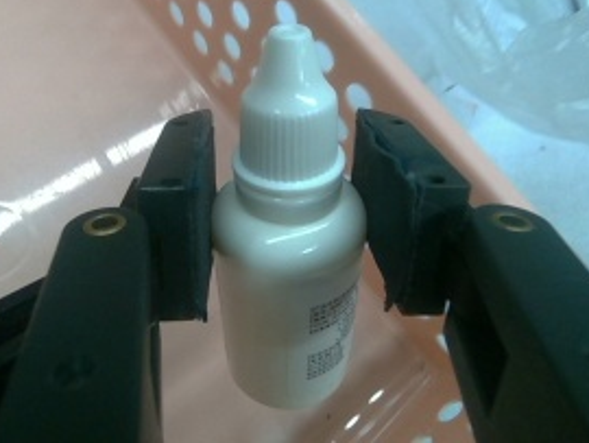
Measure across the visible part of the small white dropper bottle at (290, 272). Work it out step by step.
Real size ~ 8.0 cm
Opposite edges: (290, 25), (290, 409)
Size in the image = 409 - 25 = 384 px
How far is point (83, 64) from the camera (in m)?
0.184
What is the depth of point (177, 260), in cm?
7.9
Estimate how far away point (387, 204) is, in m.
0.086
